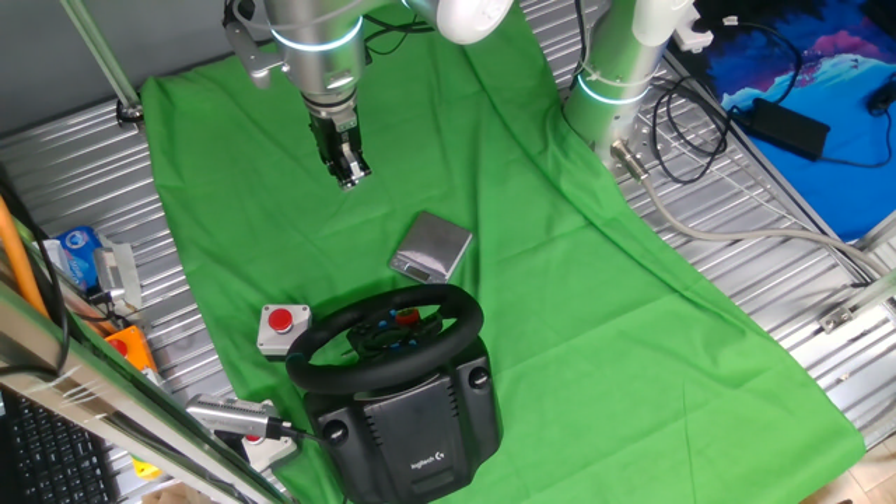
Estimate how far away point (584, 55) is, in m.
1.06
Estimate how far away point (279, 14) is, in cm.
65.1
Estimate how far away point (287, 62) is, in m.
0.71
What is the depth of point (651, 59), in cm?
100.0
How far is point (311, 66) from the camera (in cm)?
70.2
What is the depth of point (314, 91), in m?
0.74
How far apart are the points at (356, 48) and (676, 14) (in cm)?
49.2
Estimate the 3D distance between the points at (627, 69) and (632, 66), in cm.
0.8
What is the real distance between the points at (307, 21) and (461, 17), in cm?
15.6
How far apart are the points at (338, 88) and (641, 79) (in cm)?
53.5
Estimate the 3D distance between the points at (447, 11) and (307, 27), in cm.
14.6
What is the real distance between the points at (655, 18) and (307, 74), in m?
0.50
